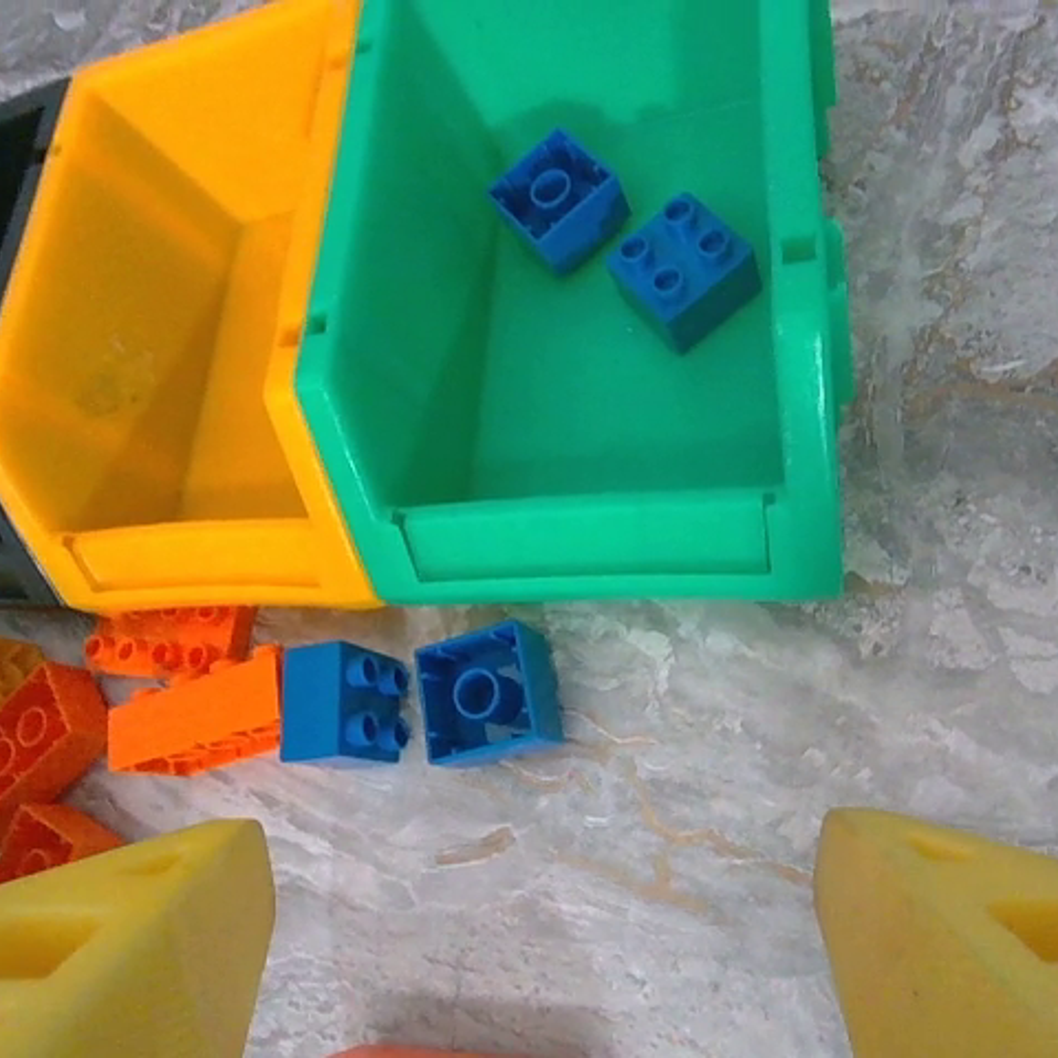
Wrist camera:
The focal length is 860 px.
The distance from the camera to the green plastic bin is 26cm.
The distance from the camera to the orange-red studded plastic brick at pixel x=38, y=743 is 28cm.
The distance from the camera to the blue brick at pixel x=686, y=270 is 24cm.
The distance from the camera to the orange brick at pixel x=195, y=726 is 25cm.
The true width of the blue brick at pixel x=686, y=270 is 3cm.
